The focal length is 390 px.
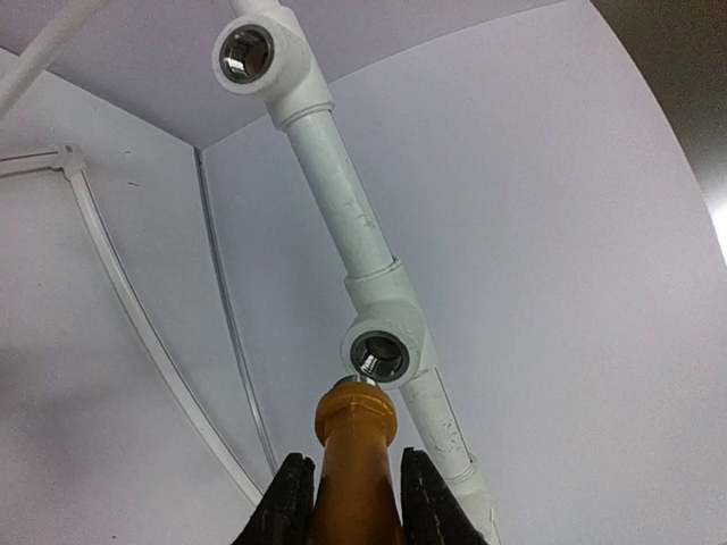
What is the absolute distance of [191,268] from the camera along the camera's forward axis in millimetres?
654

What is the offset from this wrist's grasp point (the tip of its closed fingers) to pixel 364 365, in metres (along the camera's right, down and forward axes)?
(0.002, -0.007, 0.093)

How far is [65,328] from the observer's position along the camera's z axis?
0.374m

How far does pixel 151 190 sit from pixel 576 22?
34.59 inches

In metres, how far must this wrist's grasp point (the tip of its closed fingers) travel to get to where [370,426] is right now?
0.014

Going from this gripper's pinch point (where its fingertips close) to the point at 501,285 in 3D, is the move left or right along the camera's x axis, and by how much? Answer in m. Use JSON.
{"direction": "right", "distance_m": 0.235}

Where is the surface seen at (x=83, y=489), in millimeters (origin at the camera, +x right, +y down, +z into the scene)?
(-297, 236, 311)

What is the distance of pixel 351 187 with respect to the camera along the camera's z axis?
201 millimetres

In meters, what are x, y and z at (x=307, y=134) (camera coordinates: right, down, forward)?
(-0.025, -0.071, 0.191)

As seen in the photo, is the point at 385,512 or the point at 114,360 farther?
the point at 114,360

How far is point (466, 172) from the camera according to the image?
2.103 feet

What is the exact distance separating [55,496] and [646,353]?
833 mm

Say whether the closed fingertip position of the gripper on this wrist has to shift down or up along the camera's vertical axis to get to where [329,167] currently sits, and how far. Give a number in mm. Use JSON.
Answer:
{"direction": "up", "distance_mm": 106}

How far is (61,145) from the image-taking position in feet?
1.327

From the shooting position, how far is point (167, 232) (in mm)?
621

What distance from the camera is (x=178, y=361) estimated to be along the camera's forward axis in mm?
544

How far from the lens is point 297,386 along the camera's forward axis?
700mm

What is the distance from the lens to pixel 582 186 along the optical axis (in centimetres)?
57.5

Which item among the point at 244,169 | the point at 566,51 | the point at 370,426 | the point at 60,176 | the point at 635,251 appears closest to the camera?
the point at 370,426

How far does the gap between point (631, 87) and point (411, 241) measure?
524 mm

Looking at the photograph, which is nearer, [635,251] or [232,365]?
[635,251]

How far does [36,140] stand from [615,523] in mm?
1093

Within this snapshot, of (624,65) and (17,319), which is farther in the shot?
(624,65)

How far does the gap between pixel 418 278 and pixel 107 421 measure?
0.512m

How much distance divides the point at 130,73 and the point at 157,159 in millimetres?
173

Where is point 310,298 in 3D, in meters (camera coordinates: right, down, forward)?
(-0.081, 0.044, 0.707)

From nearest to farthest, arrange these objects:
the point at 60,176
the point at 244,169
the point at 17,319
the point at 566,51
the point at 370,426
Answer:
the point at 370,426, the point at 17,319, the point at 60,176, the point at 566,51, the point at 244,169
